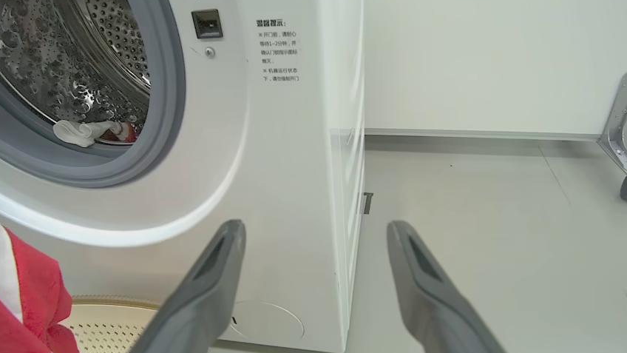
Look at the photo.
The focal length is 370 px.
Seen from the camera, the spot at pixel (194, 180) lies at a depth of 35 centimeters.
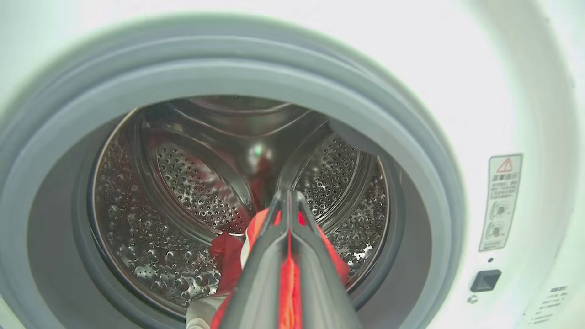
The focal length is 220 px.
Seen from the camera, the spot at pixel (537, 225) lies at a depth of 12 centimeters.
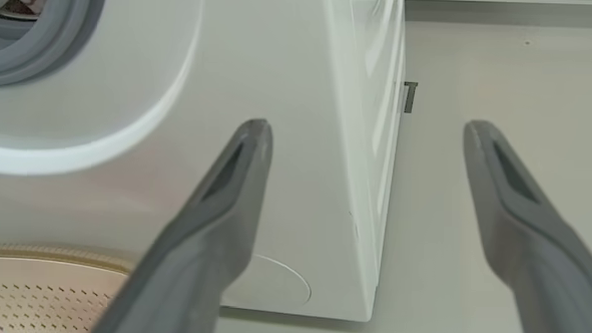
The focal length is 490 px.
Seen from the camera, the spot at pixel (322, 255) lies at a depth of 40 centimeters.
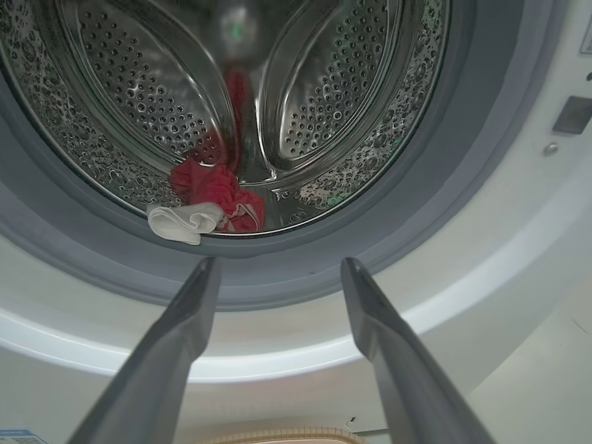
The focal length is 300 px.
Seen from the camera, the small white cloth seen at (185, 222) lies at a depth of 24 centimeters.
